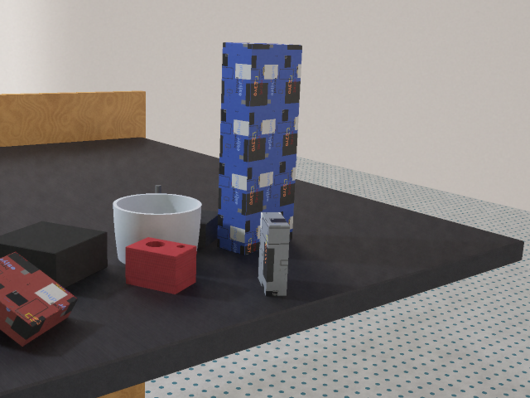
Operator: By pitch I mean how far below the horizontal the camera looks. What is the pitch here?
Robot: 13 deg.
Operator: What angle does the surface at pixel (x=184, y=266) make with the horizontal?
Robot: 90 deg.
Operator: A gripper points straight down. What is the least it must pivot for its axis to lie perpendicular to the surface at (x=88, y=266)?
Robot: 90 deg.
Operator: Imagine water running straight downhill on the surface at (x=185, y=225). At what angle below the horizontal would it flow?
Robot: 87 deg.
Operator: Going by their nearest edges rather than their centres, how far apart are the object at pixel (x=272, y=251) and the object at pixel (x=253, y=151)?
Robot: 8 centimeters.
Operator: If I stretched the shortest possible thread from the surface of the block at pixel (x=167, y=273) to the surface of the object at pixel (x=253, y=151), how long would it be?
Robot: 11 centimeters.
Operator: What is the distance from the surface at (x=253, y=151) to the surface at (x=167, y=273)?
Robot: 20 centimeters.
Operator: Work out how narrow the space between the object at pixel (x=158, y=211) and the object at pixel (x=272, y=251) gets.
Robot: 9 centimeters.
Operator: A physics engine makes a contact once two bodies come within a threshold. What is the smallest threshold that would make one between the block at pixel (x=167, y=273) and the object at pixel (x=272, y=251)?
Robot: 7 centimeters.
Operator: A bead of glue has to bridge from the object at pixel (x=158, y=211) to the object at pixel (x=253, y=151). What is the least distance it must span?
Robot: 3 centimeters.
